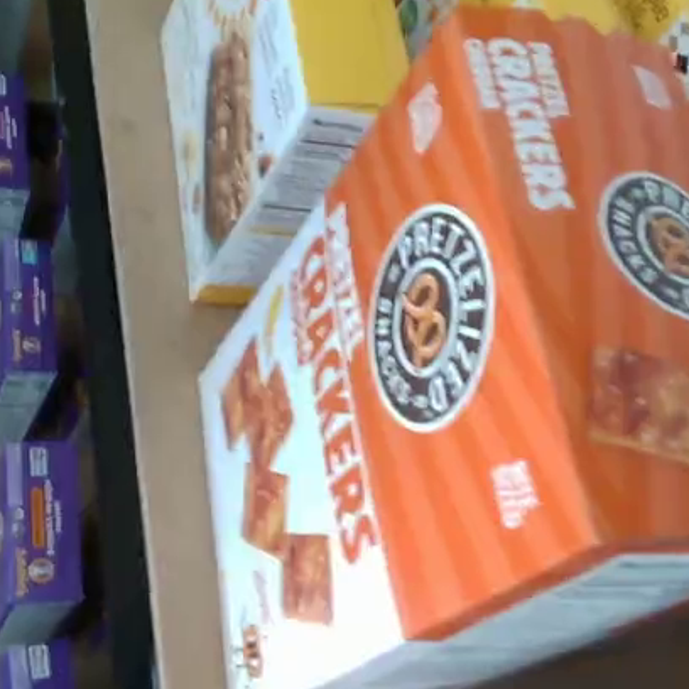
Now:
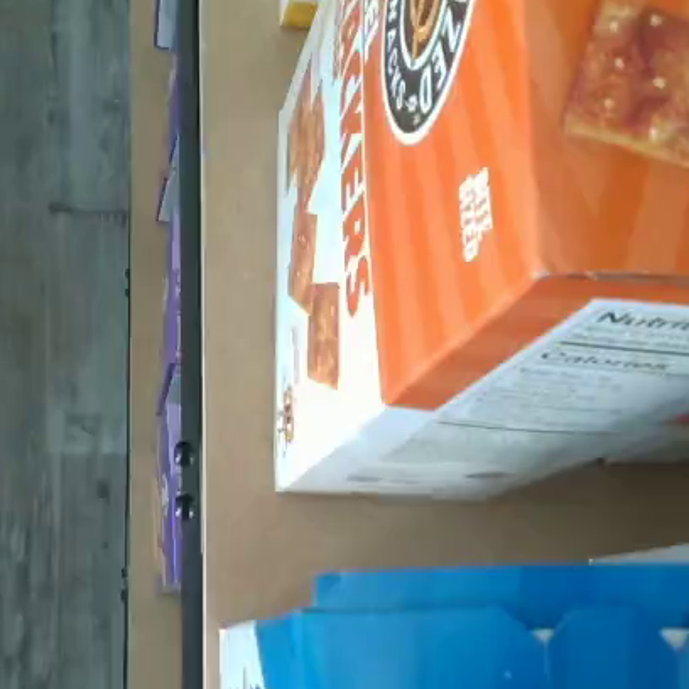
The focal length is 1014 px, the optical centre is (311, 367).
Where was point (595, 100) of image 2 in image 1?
[604, 416]
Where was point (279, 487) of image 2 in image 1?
out of view
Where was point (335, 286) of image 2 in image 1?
[323, 537]
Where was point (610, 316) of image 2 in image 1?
[626, 564]
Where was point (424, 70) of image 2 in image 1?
[433, 378]
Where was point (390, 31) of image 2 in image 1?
[382, 342]
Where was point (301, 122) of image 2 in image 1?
[247, 392]
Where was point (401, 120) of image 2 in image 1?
[406, 413]
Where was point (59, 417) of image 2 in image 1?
out of view
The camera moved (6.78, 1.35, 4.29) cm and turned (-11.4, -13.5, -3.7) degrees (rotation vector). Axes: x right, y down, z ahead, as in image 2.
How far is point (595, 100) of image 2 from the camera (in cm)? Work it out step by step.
Match in image 1: (604, 416)
Lens distortion: small
With the camera's turn undone = (604, 416) rotated by (11.4, 13.5, 3.7) degrees = (895, 236)
Parallax in x = 895 − 595 = 300 px
Pixels from centre = 895 − 311 = 584 px
Depth = (focal length × move right − pixels from centre × move ahead) / parallax = (1014 × 6.78 − 584 × 4.29) / 300 = (6874.92 − 2505.36) / 300 = 4369.56 / 300 = 14.6 cm
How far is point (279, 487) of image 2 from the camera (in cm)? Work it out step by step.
Match in image 1: out of view, so can't triangulate
Estimated depth ≈ 33.5 cm
